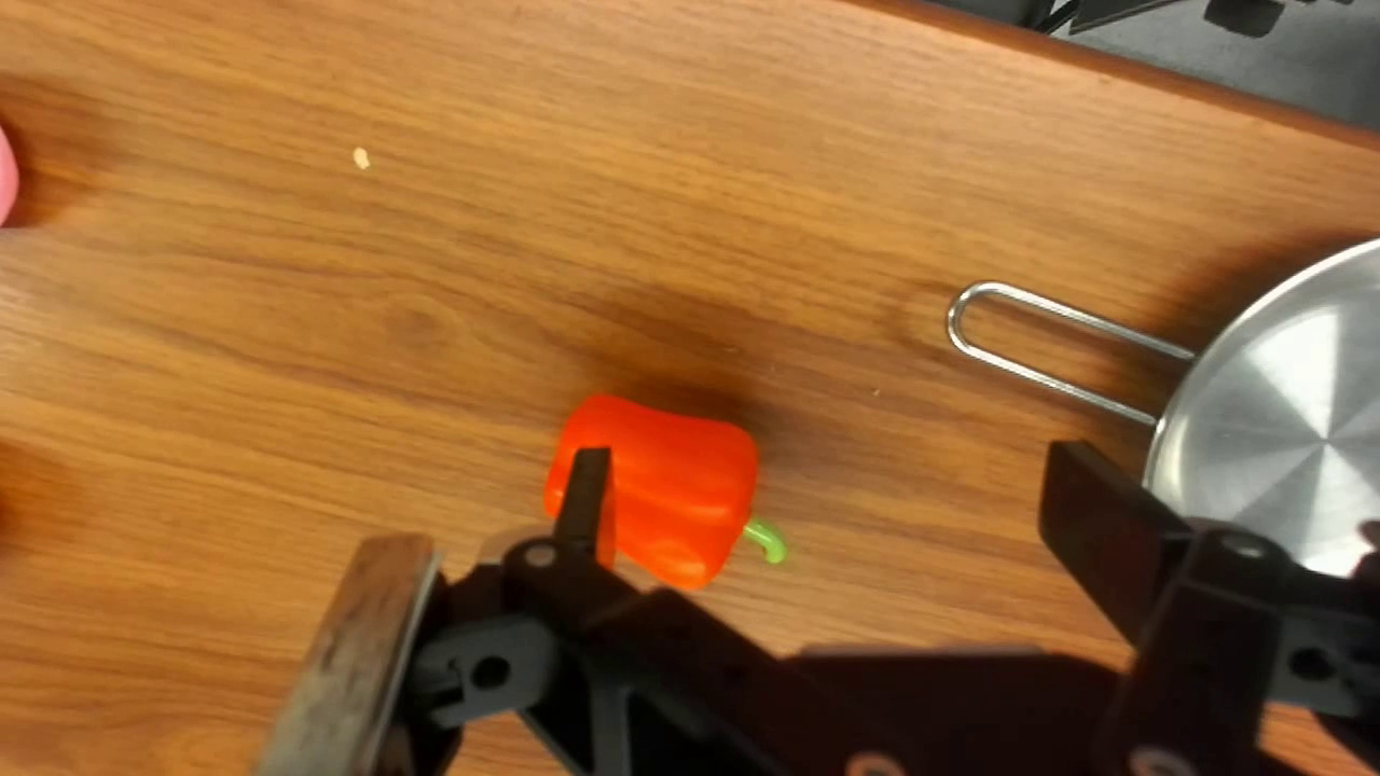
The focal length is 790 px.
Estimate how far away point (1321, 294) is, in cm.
22.3
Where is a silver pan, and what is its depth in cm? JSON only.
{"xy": [1263, 461], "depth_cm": 25.0}
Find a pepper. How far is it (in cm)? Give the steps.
Location: (682, 456)
Edges: (652, 573), (688, 417)
Size in pixels = √((688 − 652)² + (573 − 417)²) = 160 px
Physical size ≈ 4.4 cm
Distance from the camera = focal length × physical size / size in pixels = 790 × 4.4 / 160 = 21.7 cm
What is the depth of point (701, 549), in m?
0.211
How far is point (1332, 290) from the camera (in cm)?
22.2
